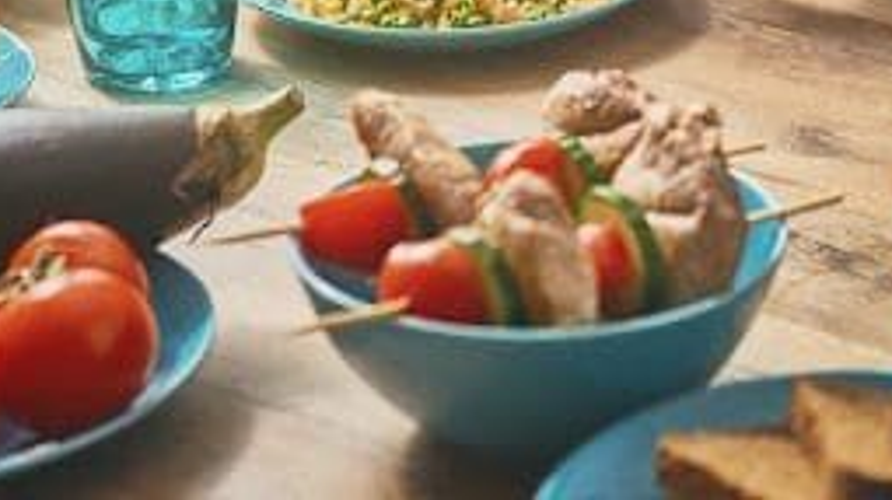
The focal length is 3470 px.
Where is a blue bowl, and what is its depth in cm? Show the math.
Position in the image: (543, 361)
Edge pixels: (362, 375), (746, 330)
Size in pixels = sqrt((746 - 362)^2 + (375 - 330)^2) = 387 px
Real size ≈ 13.6 cm
Depth = focal length * real size / size in pixels = 3470 * 13.6 / 387 = 121.9 cm
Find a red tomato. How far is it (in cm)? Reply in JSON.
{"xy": [71, 351], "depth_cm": 122.5}
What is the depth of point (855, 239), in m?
1.418
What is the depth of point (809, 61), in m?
1.605
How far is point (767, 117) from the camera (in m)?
1.541
